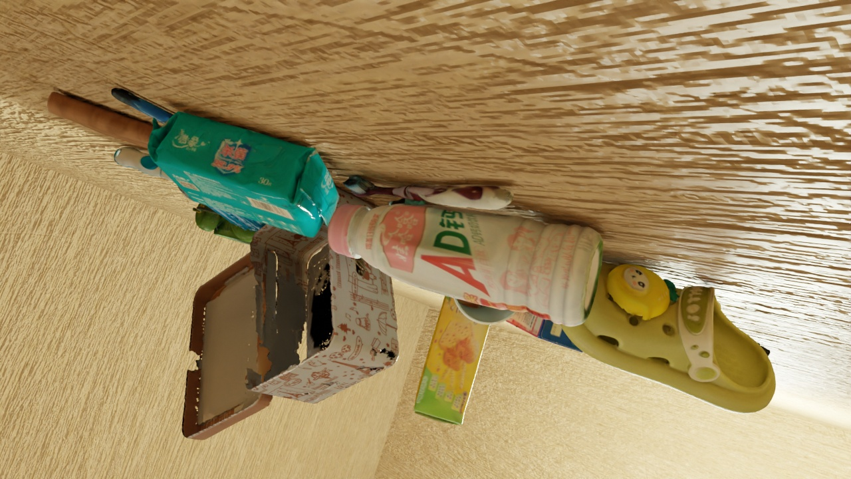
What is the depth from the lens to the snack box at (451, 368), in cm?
87.6
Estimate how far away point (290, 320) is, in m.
0.568
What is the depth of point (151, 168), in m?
0.690
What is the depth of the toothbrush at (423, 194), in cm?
43.6
